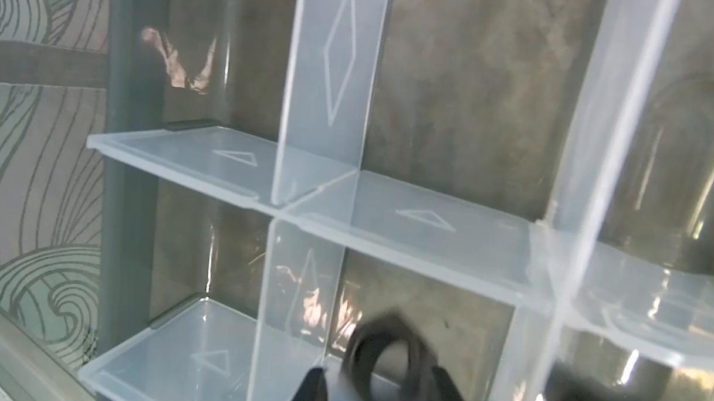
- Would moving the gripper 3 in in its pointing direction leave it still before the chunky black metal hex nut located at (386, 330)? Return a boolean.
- false
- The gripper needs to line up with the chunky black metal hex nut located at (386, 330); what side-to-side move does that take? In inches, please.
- right by 0.1 in
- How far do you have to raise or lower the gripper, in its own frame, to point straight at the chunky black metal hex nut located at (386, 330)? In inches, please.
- down by 1.3 in
